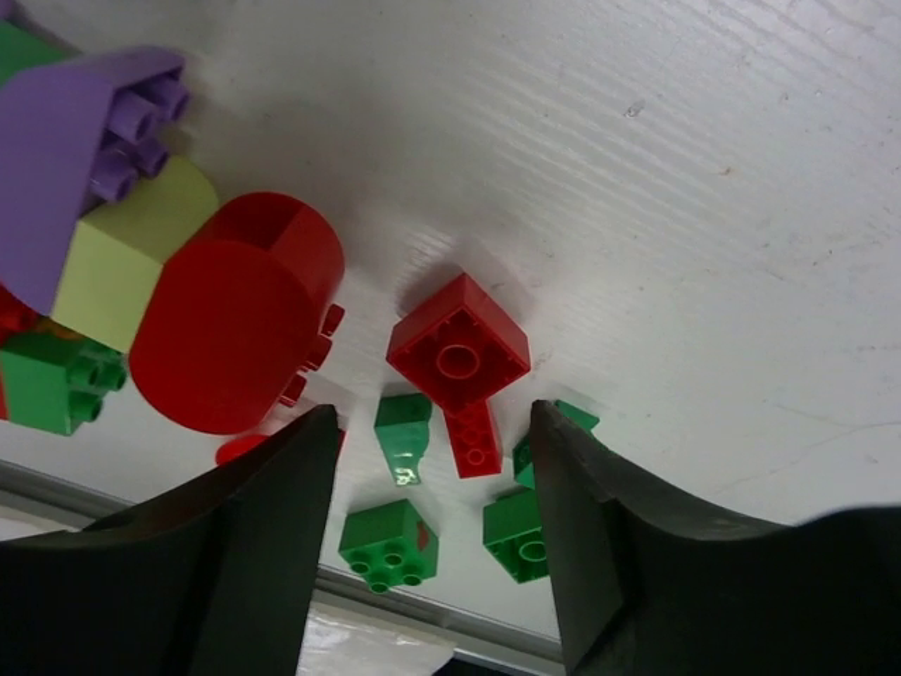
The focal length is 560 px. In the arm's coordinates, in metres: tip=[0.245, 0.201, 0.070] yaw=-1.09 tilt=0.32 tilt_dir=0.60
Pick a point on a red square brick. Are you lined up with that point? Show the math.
Red square brick: at (458, 354)
Spot straight below the gripper: (439, 359)
Offset right in the image ≈ 0.005 m
Offset up in the image ≈ -0.001 m
Image right, in the arm's axes = (cos(yaw), sin(yaw)) = (cos(-1.09), sin(-1.09)) = (0.462, -0.887)
Image up, in the arm's axes = (-sin(yaw), cos(yaw)) = (0.887, 0.462)
Move = offset right · image right + offset up · image up = 0.005 · (0.462, -0.887) + (-0.001) · (0.887, 0.462) = (0.001, -0.005) m
Goal = tip + move = (0.245, 0.201) + (0.001, -0.005) = (0.246, 0.196) m
Distance to move = √(0.001² + (-0.005)²) = 0.005 m
Lined up (within 0.02 m)? 0.005 < 0.02, so yes
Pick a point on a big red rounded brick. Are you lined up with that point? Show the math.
Big red rounded brick: at (241, 331)
Spot straight below the gripper: (439, 359)
Offset right in the image ≈ -0.046 m
Offset up in the image ≈ 0.026 m
Image right, in the arm's axes = (cos(yaw), sin(yaw)) = (cos(-1.09), sin(-1.09)) = (0.462, -0.887)
Image up, in the arm's axes = (-sin(yaw), cos(yaw)) = (0.887, 0.462)
Move = offset right · image right + offset up · image up = -0.046 · (0.462, -0.887) + 0.026 · (0.887, 0.462) = (0.002, 0.053) m
Goal = tip + move = (0.245, 0.201) + (0.002, 0.053) = (0.247, 0.254) m
Distance to move = √(0.002² + 0.053²) = 0.053 m
Lined up (within 0.02 m)? 0.053 ≥ 0.02, so no
